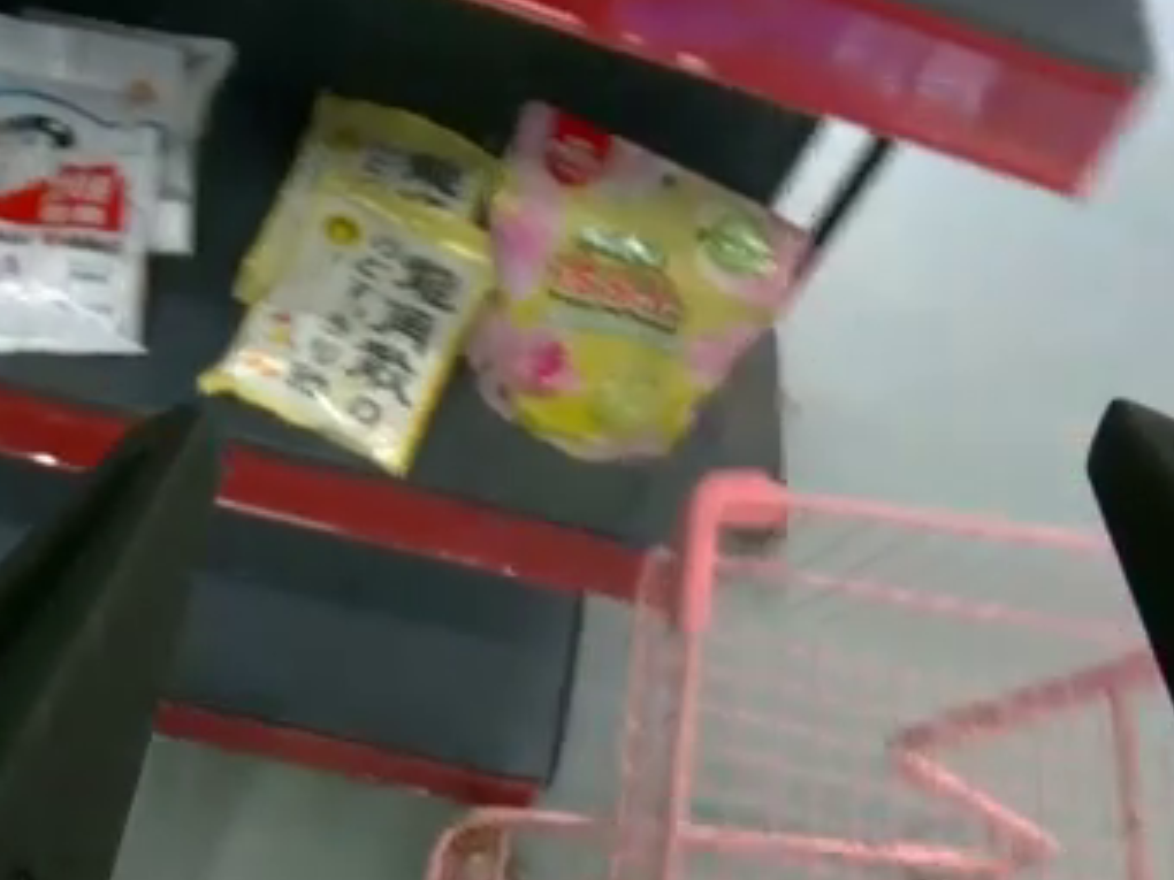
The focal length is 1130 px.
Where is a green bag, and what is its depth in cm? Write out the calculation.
Location: (619, 291)
Opposite edges: (495, 246), (730, 364)
Size in the image = √((730 - 495)² + (364 - 246)²) = 263 px
Actual size ≈ 15.2 cm
Depth = focal length × actual size / size in the image = 1130 × 15.2 / 263 = 65.3 cm
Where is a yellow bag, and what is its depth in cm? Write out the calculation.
Location: (367, 308)
Opposite edges: (277, 279), (453, 360)
Size in the image = √((453 - 277)² + (360 - 279)²) = 194 px
Actual size ≈ 12.1 cm
Depth = focal length × actual size / size in the image = 1130 × 12.1 / 194 = 70.5 cm
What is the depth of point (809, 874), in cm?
119.1
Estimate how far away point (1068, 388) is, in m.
1.609
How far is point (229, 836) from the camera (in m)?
1.052
